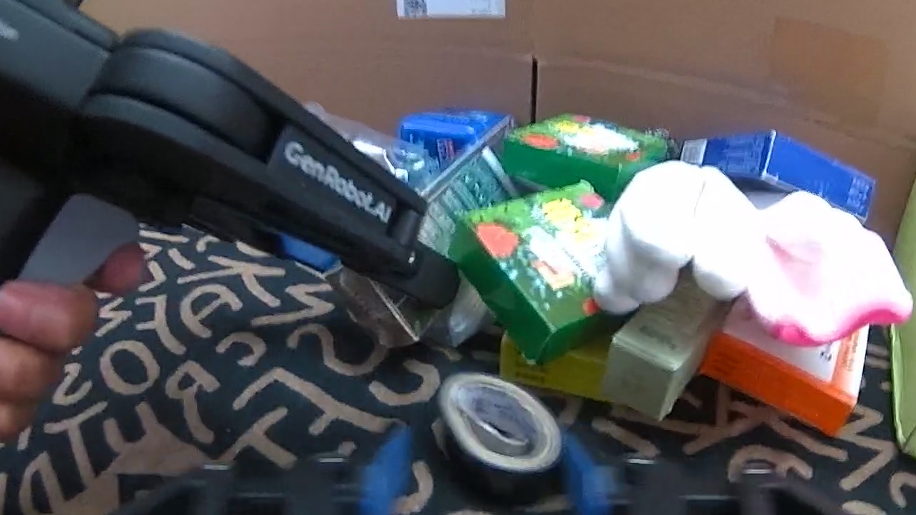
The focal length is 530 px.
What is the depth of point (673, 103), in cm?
27.6
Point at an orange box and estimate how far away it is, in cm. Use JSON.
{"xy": [810, 383], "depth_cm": 16.9}
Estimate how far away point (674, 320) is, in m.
0.16
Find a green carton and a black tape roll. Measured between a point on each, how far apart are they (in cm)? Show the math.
Green carton: at (528, 254), depth ~ 18.3 cm
Black tape roll: at (501, 437), depth ~ 14.9 cm
Offset across the image ~ 5.7 cm
Depth offset = 18.3 - 14.9 = 3.4 cm
Total distance = sqrt(offset across the image**2 + depth offset**2) = sqrt(5.7**2 + 3.4**2) = 6.6 cm
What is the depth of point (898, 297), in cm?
12.9
